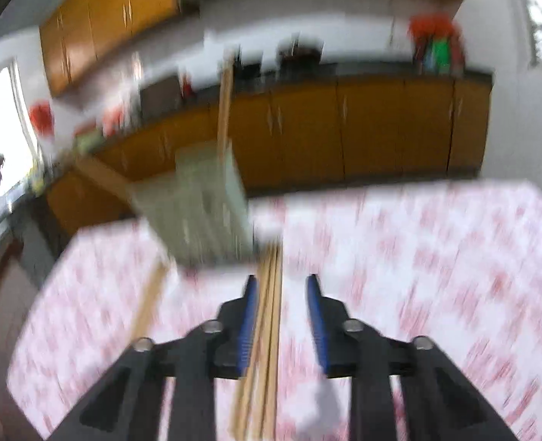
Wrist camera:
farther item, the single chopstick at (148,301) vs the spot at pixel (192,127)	The spot at pixel (192,127)
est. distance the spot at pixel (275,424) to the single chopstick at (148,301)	23.5 cm
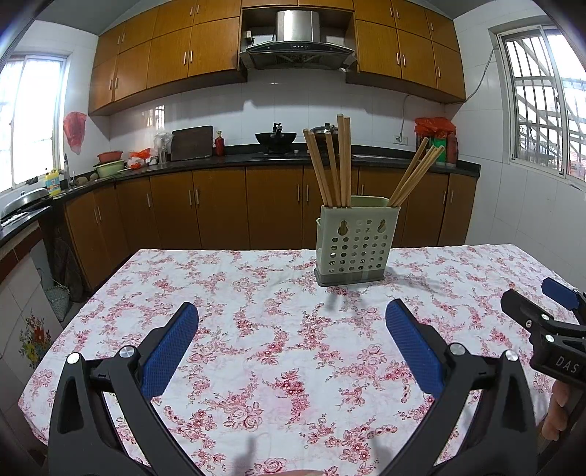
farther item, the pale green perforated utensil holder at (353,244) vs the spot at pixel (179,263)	The spot at pixel (179,263)
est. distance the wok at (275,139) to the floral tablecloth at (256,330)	143.3 cm
